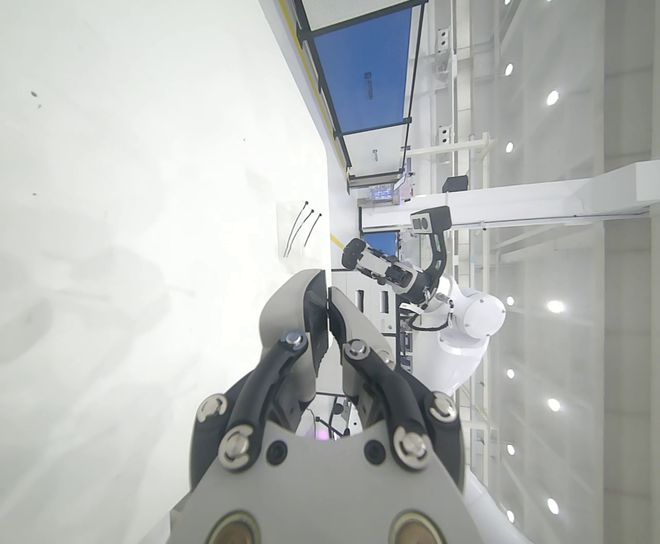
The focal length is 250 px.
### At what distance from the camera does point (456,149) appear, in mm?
3876 mm

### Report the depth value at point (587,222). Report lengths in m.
2.429 m

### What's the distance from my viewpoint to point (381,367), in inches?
3.0 in

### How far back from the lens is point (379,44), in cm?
188.6 cm

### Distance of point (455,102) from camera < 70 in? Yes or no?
no

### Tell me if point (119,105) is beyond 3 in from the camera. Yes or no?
yes

